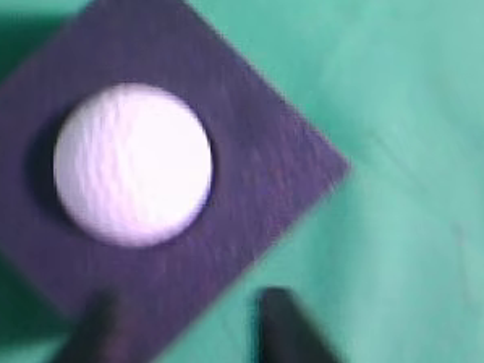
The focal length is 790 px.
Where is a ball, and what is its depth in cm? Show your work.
Pixel: (131, 166)
Endpoints: (133, 85), (133, 247)
Apparent span = 247 - 85 = 162 px
Real span: about 4.1 cm
Depth = focal length * real span / apparent span = 790 * 4.1 / 162 = 20.0 cm
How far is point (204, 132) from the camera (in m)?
0.207
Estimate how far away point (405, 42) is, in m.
0.297
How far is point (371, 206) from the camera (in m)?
0.292
